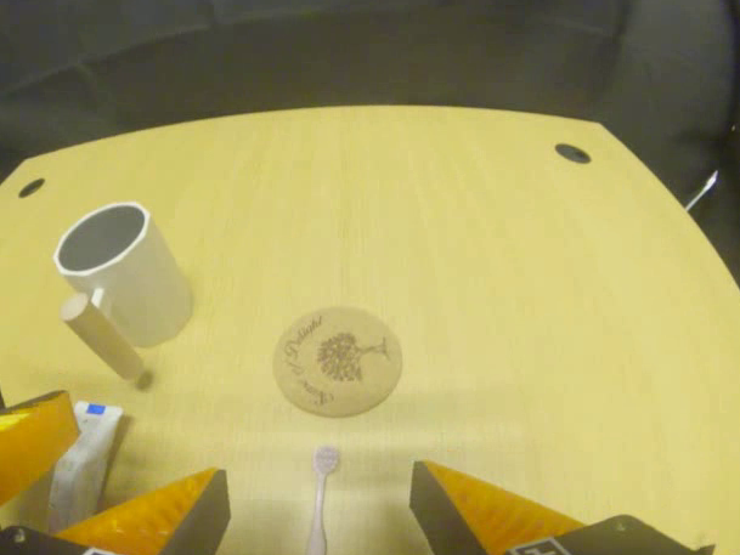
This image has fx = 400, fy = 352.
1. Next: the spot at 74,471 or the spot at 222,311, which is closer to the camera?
The spot at 74,471.
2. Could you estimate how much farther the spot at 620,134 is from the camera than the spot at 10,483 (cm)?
About 50.9 cm.
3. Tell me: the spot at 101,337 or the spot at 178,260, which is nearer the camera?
The spot at 101,337.
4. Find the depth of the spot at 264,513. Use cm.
About 18.5 cm.
